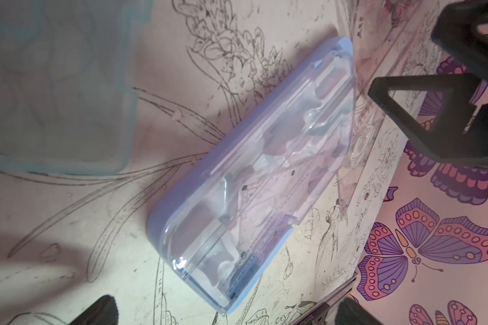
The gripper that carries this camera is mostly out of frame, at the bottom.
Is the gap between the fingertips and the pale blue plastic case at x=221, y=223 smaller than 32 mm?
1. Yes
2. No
2.

